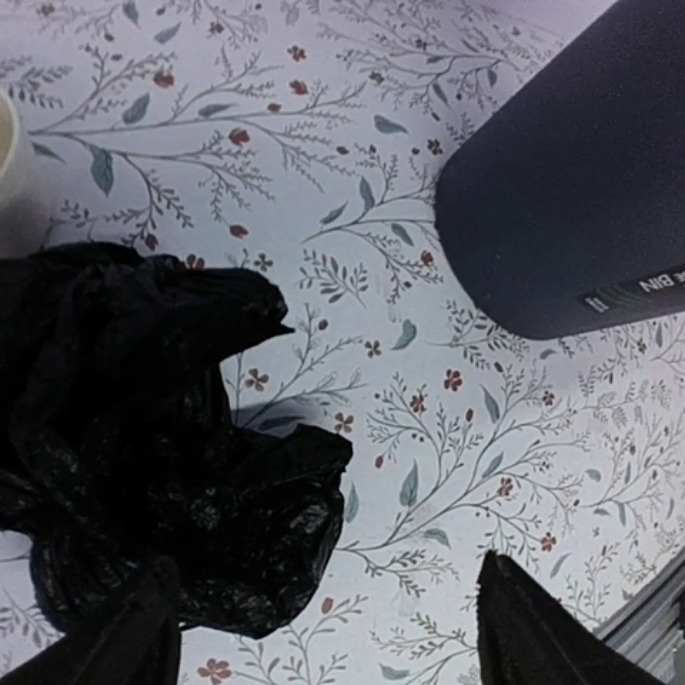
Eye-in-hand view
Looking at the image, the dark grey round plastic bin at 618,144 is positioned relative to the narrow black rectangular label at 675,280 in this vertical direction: up.
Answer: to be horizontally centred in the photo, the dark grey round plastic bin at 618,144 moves left.
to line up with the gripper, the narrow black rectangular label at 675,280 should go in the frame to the left.
